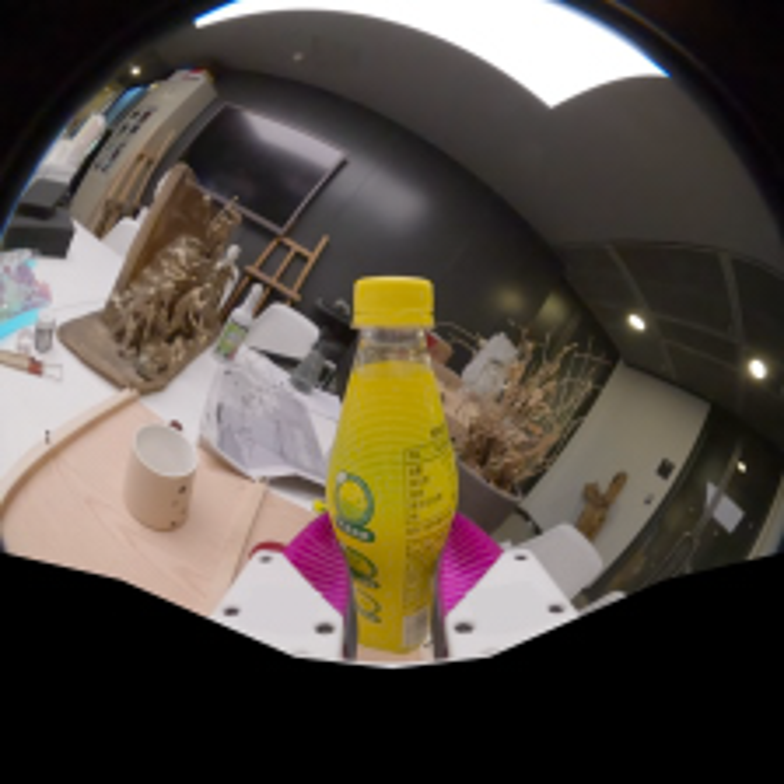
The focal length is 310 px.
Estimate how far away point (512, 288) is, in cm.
266.3
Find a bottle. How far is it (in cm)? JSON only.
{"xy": [393, 474], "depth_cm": 10.0}
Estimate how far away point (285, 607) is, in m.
0.068
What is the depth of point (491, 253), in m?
2.525
